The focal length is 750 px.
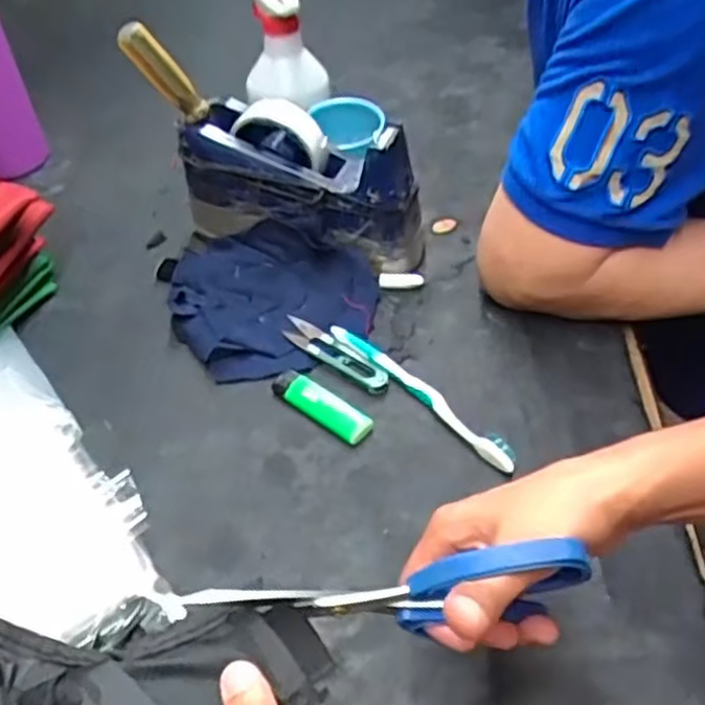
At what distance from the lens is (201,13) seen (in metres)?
1.106

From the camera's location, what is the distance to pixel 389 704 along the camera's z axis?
397mm

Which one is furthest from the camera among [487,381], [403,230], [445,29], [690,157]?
[445,29]

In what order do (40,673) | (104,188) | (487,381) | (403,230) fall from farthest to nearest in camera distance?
(104,188), (403,230), (487,381), (40,673)

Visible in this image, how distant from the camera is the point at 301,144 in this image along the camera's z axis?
0.596m

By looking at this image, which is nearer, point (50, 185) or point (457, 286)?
point (457, 286)

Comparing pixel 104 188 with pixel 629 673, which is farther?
pixel 104 188

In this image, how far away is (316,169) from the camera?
607 millimetres

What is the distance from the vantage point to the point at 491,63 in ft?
2.958

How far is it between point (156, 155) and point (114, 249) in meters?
0.158

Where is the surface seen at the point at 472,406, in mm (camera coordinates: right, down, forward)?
(85, 38, 528)

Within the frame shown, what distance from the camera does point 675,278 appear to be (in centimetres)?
53.7

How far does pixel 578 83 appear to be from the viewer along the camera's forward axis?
1.535 ft

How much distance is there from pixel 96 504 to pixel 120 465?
0.095 feet

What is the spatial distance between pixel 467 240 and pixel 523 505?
37.0 cm

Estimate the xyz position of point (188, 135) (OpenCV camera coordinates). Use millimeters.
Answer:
(-134, -178, 612)

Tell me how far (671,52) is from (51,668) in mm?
457

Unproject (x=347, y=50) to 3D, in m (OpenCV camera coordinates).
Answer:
(-0.006, -0.362, 0.896)

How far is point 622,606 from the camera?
429mm

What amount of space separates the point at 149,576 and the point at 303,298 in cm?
25.3

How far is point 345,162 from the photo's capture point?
2.063 ft

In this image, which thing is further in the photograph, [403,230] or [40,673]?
[403,230]

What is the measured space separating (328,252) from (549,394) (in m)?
0.212
